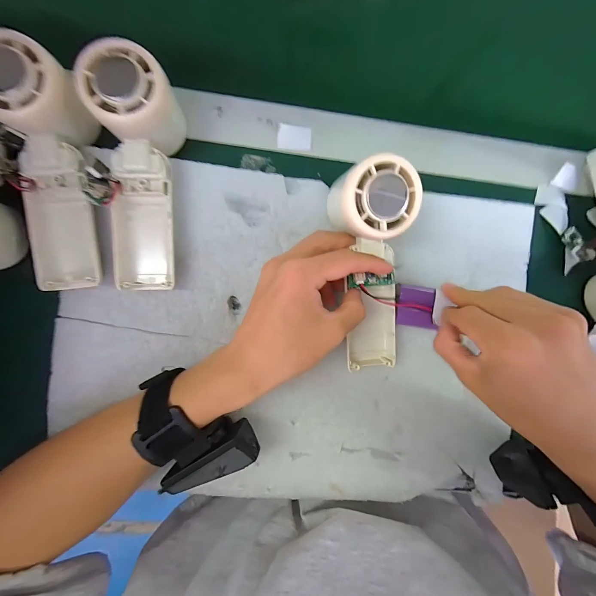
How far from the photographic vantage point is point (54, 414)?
0.738 feet

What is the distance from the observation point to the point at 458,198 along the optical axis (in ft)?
0.838

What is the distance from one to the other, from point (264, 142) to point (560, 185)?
0.289 meters

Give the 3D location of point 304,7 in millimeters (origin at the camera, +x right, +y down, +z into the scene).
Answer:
(11, -519, 498)

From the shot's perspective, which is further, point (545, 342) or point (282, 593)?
point (282, 593)

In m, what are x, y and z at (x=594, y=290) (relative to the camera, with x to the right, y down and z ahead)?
(0.283, -0.007, 0.265)

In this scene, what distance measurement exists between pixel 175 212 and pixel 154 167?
3.4cm

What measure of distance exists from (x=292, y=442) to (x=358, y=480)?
0.067 meters

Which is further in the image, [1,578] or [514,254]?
[514,254]

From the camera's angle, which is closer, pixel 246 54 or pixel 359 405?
pixel 359 405

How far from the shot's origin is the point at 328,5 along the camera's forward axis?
0.503m

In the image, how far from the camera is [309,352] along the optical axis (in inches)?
7.13

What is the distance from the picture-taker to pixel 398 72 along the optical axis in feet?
1.828

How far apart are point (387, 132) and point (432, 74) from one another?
0.445m

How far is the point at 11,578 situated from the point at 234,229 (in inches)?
10.40

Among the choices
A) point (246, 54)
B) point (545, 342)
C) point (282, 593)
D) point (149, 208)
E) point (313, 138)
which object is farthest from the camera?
point (246, 54)

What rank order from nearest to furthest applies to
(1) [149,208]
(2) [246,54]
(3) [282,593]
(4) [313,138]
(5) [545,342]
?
(5) [545,342] < (3) [282,593] < (1) [149,208] < (4) [313,138] < (2) [246,54]

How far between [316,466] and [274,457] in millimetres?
38

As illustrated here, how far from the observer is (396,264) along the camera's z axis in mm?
250

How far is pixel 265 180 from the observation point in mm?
241

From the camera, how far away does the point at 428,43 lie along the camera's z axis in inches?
20.44

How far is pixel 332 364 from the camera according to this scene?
0.248m

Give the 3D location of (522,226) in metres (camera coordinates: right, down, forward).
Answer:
(0.209, -0.067, 0.259)
